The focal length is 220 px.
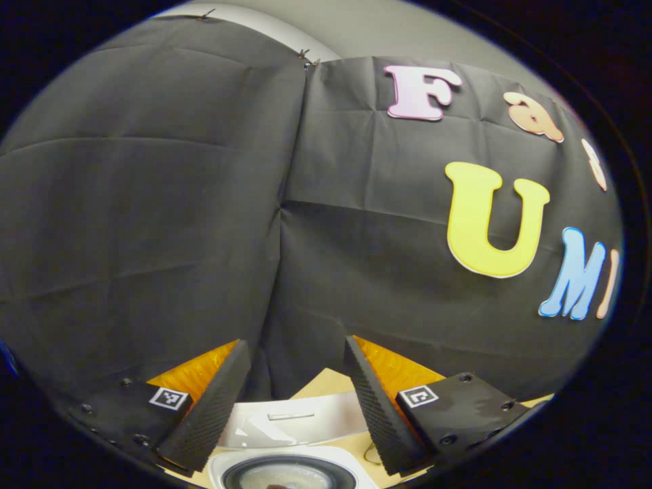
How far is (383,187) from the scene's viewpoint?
0.617 metres

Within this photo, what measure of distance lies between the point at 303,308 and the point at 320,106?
2.825 ft

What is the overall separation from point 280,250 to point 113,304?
595mm

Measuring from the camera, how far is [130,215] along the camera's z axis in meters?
0.356

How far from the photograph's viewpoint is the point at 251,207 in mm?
635

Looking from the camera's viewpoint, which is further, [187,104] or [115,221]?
[187,104]

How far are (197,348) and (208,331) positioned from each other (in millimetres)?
85

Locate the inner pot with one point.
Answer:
(286, 476)

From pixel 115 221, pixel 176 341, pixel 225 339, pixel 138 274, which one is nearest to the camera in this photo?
pixel 115 221

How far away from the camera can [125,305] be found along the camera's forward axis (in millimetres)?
357

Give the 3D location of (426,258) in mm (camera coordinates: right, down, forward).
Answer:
(291, 43, 580)

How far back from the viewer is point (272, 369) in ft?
2.757

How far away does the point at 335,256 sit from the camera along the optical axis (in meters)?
0.691

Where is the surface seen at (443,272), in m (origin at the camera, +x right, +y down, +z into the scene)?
(0.343, 0.086, 0.560)

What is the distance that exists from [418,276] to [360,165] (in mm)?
419

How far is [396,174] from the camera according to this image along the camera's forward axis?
1.957 feet

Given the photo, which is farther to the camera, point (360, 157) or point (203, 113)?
point (360, 157)

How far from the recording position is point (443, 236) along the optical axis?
1.816 feet
